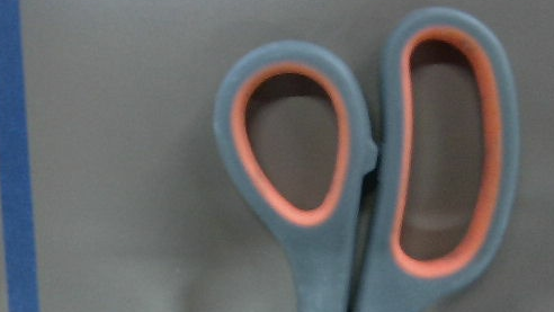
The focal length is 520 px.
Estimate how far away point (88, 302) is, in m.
0.159
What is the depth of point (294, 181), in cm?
14.9
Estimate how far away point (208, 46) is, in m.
0.147
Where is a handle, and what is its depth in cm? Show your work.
Location: (400, 284)
Edges: (377, 201), (508, 217)
Size in pixels = √((508 - 377)² + (217 - 201)²) = 132 px
Physical size ≈ 3.6 cm
Depth = focal length · physical size / size in pixels = 520 · 3.6 / 132 = 14.2 cm
